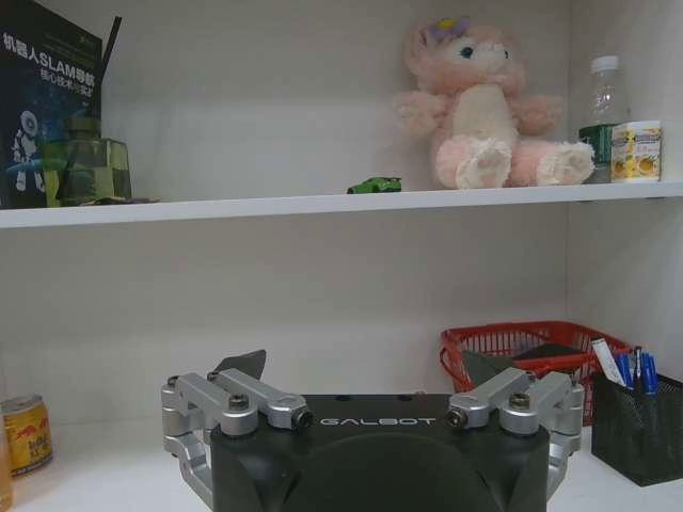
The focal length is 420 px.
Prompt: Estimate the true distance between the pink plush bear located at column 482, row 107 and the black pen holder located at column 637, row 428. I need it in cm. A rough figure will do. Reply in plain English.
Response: Taking depth into account, the pink plush bear located at column 482, row 107 and the black pen holder located at column 637, row 428 are 45 cm apart.

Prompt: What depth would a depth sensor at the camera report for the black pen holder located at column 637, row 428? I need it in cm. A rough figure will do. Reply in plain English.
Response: From the viewpoint of this photo, the black pen holder located at column 637, row 428 is 49 cm away.

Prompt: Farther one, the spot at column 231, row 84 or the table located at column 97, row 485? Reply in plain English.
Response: As for the spot at column 231, row 84 and the table located at column 97, row 485, the farther away is the spot at column 231, row 84.

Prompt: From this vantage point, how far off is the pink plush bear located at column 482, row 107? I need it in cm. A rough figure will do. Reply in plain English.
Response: The camera is separated from the pink plush bear located at column 482, row 107 by 59 cm.

